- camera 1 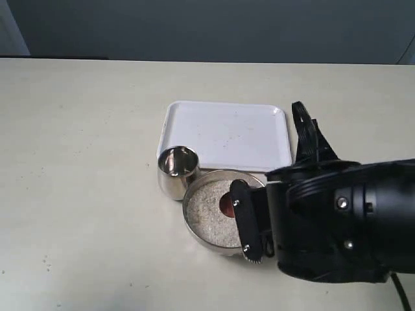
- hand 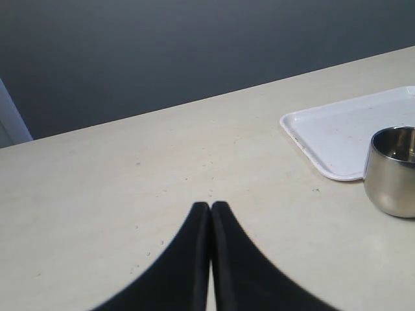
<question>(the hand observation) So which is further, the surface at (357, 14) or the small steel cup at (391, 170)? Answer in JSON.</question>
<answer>{"estimate": "surface at (357, 14)"}</answer>
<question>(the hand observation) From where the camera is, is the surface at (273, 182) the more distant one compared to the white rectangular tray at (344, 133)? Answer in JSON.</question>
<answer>{"estimate": false}</answer>
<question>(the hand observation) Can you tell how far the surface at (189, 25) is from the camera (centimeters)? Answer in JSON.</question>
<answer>{"estimate_cm": 84.3}</answer>
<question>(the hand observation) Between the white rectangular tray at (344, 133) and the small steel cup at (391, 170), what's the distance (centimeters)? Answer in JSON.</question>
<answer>{"estimate_cm": 18.9}</answer>
